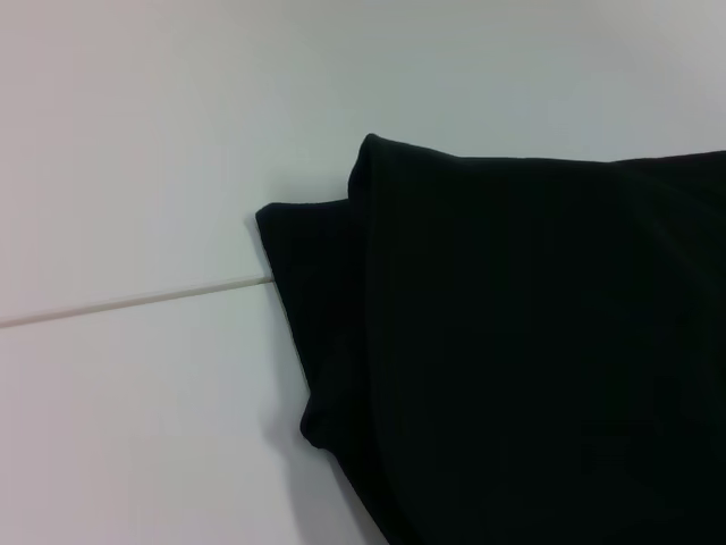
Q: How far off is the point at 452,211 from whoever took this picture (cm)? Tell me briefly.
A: Looks like 31.5 cm.
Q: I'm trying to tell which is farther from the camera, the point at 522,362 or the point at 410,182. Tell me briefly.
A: The point at 410,182, by depth.
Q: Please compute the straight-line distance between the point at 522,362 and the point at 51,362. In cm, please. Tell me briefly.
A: Roughly 17.7 cm.
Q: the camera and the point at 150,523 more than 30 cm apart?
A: Nope
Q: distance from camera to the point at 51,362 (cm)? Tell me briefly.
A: Roughly 25.9 cm from the viewpoint.
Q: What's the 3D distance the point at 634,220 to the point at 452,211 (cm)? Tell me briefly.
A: Around 8.6 cm.
